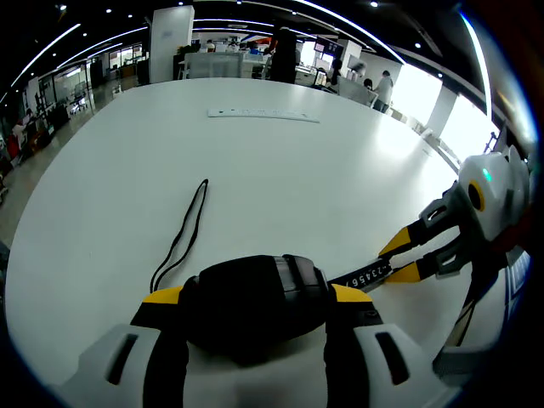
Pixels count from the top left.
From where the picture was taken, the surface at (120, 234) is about 14.6cm away.
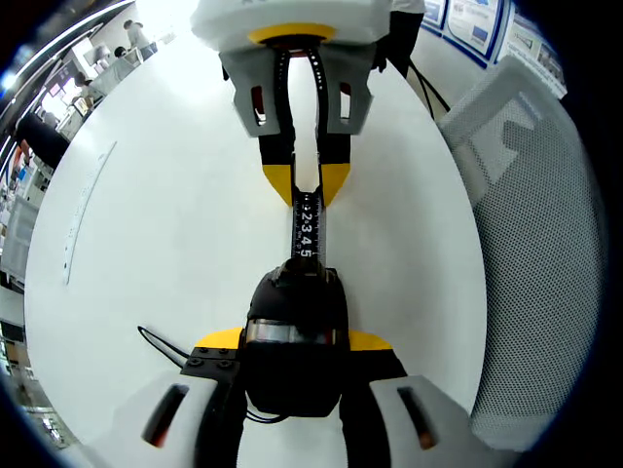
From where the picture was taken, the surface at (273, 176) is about 14.5cm away.
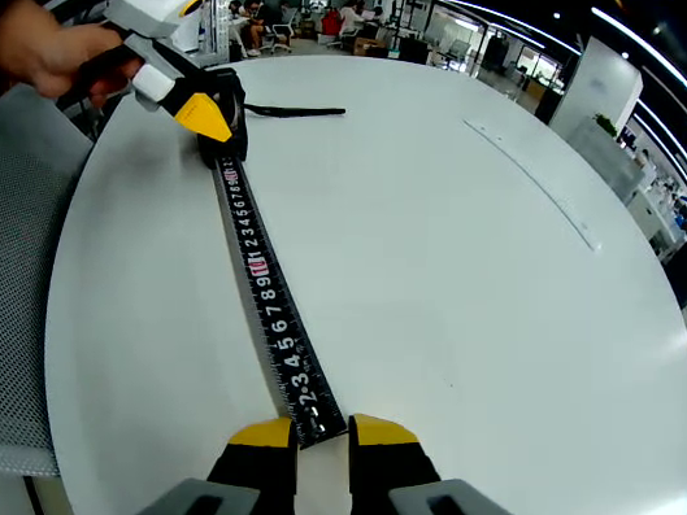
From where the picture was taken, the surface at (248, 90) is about 36.1cm away.
